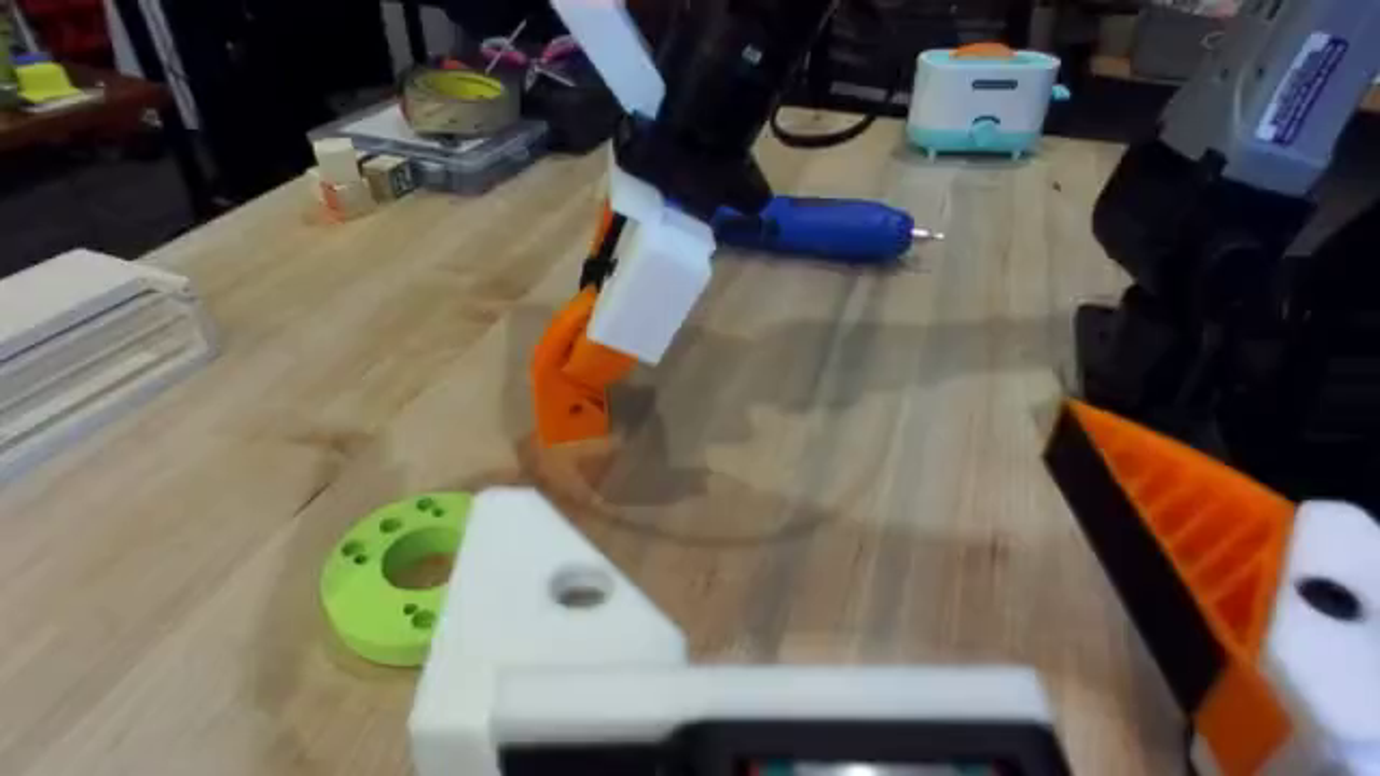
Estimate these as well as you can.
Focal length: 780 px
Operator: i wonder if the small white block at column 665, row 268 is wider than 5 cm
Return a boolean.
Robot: false
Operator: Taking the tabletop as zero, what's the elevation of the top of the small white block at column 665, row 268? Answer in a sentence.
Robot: The top of the small white block at column 665, row 268 is 14.8 cm above the tabletop.
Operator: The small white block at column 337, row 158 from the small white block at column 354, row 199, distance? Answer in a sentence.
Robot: distance from the small white block at column 337, row 158 to the small white block at column 354, row 199 is roughly 3.6 cm
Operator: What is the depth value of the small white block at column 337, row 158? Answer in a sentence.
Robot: Looking through the camera, the small white block at column 337, row 158 is about 65.2 cm away.
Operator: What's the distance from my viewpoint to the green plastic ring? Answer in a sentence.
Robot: From the lens, the green plastic ring is about 32.3 cm away.
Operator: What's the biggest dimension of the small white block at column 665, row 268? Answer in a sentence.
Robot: Based on the photo, the length of the small white block at column 665, row 268 is estimated at 6.3 cm.
